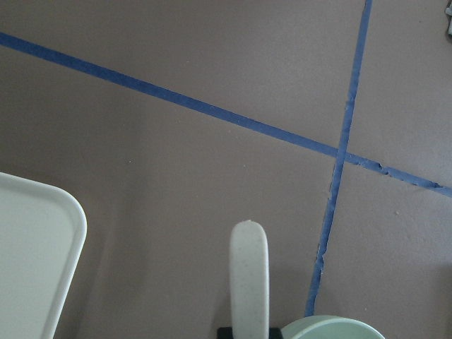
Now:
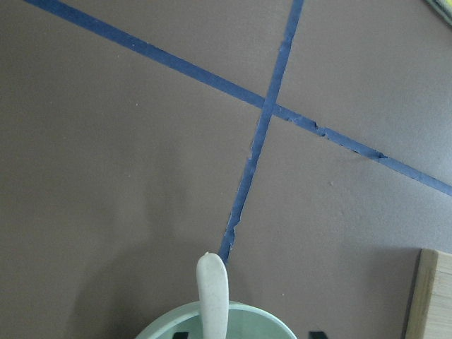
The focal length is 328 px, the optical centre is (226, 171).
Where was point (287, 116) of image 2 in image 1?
[356, 161]
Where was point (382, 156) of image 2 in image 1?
[437, 186]
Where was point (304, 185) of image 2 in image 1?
[374, 216]
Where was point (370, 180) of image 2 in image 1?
[429, 207]
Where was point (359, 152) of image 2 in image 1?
[417, 184]
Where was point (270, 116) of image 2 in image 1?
[343, 163]
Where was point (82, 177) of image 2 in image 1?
[210, 225]
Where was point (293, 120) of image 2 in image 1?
[361, 164]
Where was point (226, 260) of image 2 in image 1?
[319, 283]
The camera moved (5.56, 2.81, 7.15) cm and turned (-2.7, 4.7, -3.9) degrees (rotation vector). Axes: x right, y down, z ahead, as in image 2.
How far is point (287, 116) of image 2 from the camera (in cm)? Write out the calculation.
Same point in image 1: (356, 161)
Lens distortion: small
With the camera's turn undone = (356, 161) rotated by (2.7, -4.7, 3.9) degrees = (327, 154)
Parallax in x = 327 - 287 = 40 px
Pixels from centre = 327 - 226 = 101 px
Depth = (focal length * move right - pixels from centre * move ahead) / parallax = (328 * 5.56 - 101 * 7.15) / 40 = (1823.68 - 722.15) / 40 = 1101.53 / 40 = 27.5 cm
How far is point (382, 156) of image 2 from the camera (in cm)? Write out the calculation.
Same point in image 1: (437, 186)
Lens distortion: small
With the camera's turn undone = (437, 186) rotated by (2.7, -4.7, 3.9) degrees = (400, 183)
Parallax in y = 183 - 156 = 27 px
Pixels from centre = 183 - 171 = 12 px
Depth = (focal length * move down - pixels from centre * move ahead) / parallax = (328 * 2.81 - 12 * 7.15) / 27 = (921.68 - 85.8) / 27 = 835.88 / 27 = 31.0 cm
